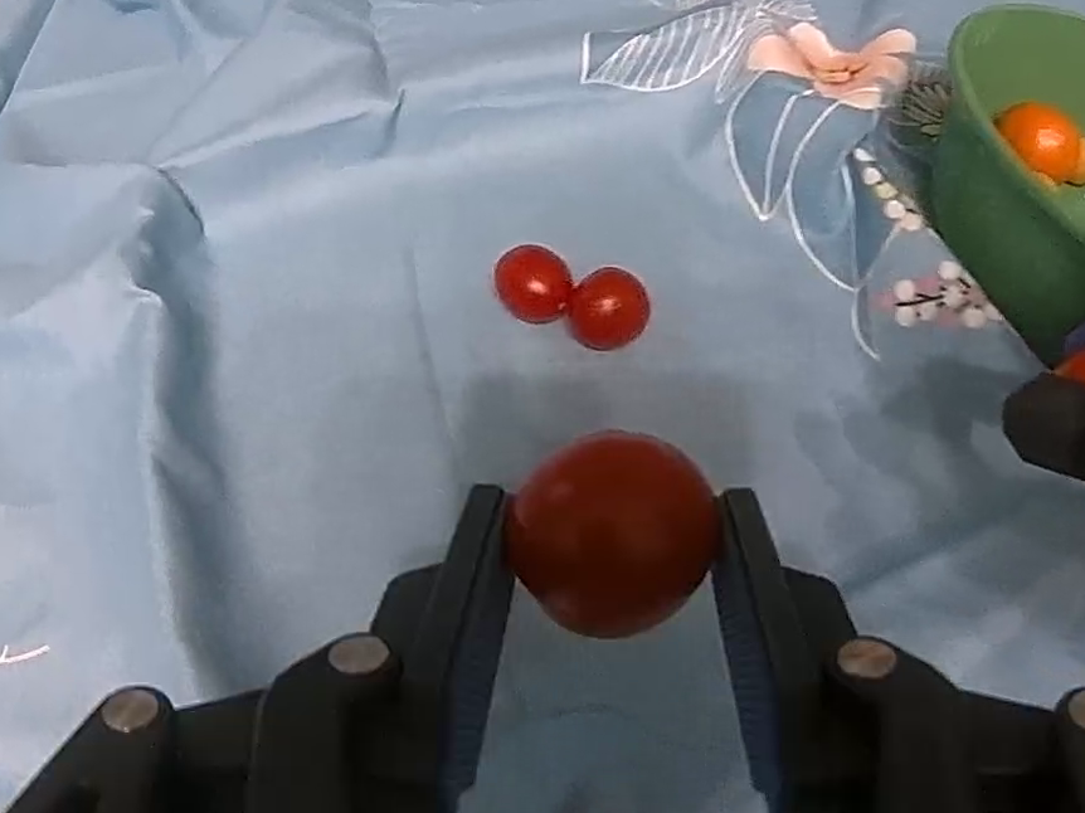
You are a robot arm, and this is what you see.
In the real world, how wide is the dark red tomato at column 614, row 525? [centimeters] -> Around 3.0 cm.
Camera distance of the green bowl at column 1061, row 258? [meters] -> Around 0.227 m.
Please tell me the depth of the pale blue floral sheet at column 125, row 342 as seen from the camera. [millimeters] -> Around 226 mm.
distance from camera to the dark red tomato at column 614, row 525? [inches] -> Around 4.1 in.
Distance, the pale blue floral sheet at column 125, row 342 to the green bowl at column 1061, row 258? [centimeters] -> Around 31.8 cm.
